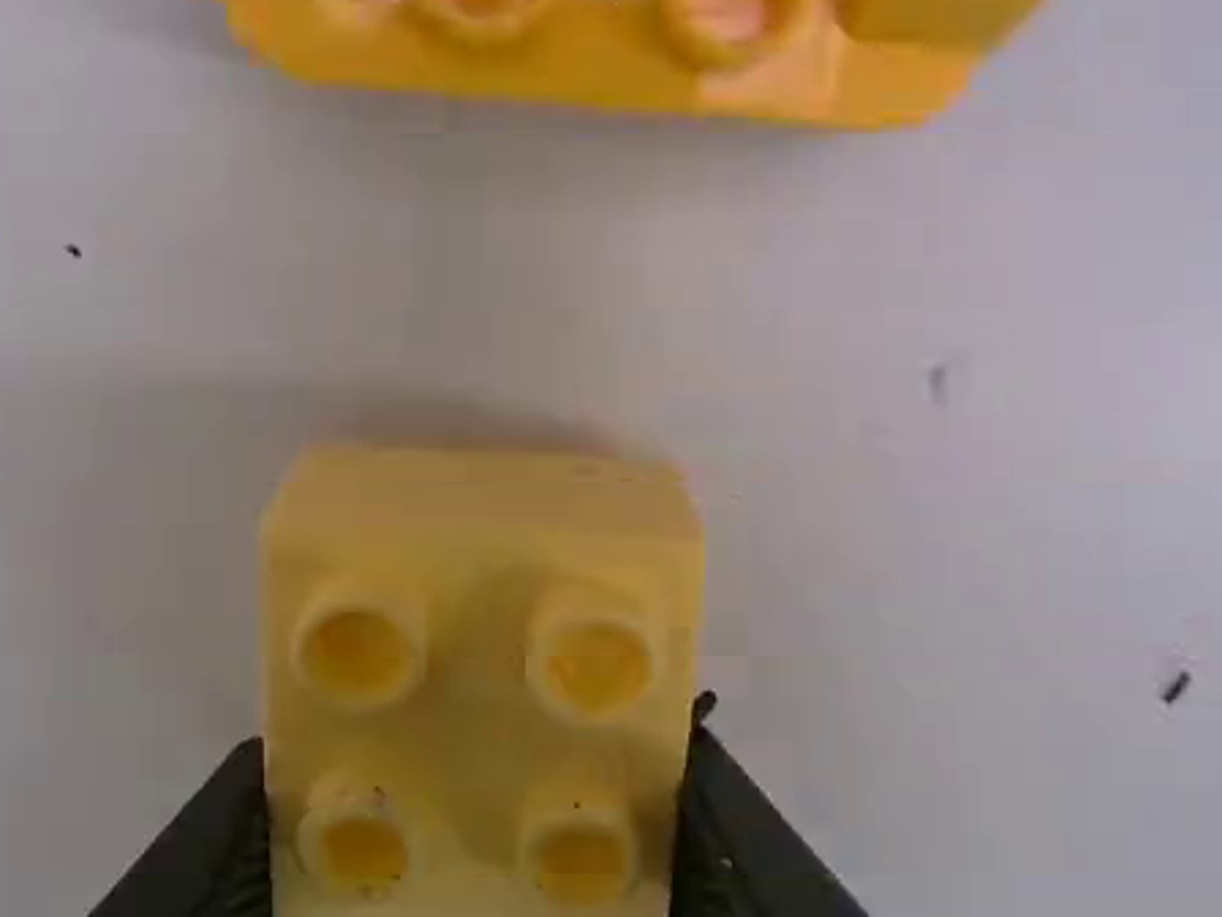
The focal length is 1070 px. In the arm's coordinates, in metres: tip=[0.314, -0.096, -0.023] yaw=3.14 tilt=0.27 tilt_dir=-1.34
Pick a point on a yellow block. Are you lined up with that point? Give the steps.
Yellow block: at (477, 697)
Spot straight below the gripper: (472, 790)
Offset right in the image ≈ 0.002 m
Offset up in the image ≈ 0.016 m
Image right, in the arm's axes = (cos(yaw), sin(yaw)) = (cos(3.14), sin(3.14)) = (-1.000, 0.002)
Image up, in the arm's axes = (-sin(yaw), cos(yaw)) = (-0.002, -1.000)
Move = offset right × image right + offset up × image up = 0.002 × (-1.000, 0.002) + 0.016 × (-0.002, -1.000) = (-0.002, -0.016) m
New position = tip + move = (0.314, -0.096) + (-0.002, -0.016) = (0.312, -0.112) m
Length of the move = √((-0.002)² + (-0.016)²) = 0.016 m
Lined up (within 0.02 m)? 0.016 < 0.02, so yes
